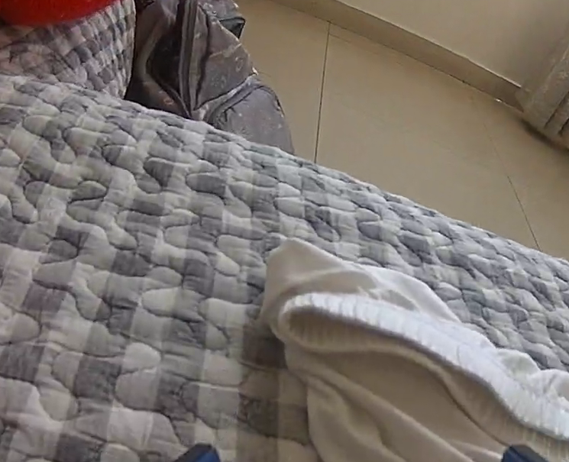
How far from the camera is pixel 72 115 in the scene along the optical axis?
0.306 m

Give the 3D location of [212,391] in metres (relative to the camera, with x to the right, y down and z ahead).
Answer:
(-0.028, 0.060, 0.209)

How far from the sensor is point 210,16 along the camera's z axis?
659mm

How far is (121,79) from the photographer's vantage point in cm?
58.1

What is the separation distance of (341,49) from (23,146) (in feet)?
5.754

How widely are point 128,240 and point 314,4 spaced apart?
2.006 m

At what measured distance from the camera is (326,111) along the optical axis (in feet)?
4.807

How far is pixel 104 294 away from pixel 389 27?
6.850ft

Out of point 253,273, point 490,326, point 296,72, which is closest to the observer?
point 253,273

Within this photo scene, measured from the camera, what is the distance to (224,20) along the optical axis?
79.8cm

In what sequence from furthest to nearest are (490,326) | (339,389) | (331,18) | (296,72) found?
1. (331,18)
2. (296,72)
3. (490,326)
4. (339,389)

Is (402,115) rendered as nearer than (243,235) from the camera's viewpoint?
No

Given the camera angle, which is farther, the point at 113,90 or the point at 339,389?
the point at 113,90

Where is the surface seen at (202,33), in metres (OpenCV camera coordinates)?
(-0.103, -0.242, 0.664)

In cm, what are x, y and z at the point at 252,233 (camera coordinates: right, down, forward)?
(-1.6, 0.1, 29.1)

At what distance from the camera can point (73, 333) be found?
209mm

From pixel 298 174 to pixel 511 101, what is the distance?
209.9 cm

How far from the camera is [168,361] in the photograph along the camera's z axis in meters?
0.214

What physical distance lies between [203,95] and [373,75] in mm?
1199

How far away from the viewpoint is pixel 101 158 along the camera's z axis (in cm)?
29.4

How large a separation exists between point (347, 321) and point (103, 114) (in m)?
0.210

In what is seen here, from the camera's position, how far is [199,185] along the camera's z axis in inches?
12.14

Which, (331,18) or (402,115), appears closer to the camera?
(402,115)
